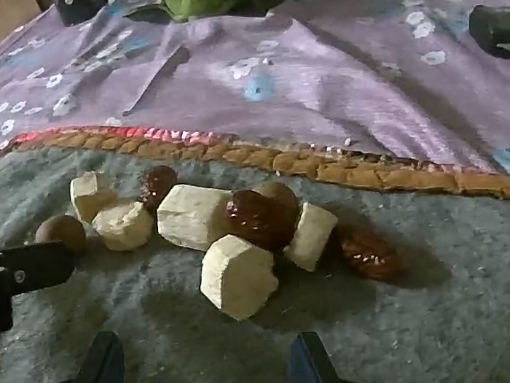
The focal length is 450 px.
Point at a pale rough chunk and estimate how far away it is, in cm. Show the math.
Pixel: (237, 280)
Edge pixels: (205, 254), (269, 297)
Apparent size = √((269 − 205)² + (297 − 254)²) = 77 px
Real size ≈ 2.9 cm
Depth = focal length × real size / apparent size = 450 × 2.9 / 77 = 16.9 cm
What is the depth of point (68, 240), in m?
0.214
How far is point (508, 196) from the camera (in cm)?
15.8
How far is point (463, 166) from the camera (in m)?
0.182
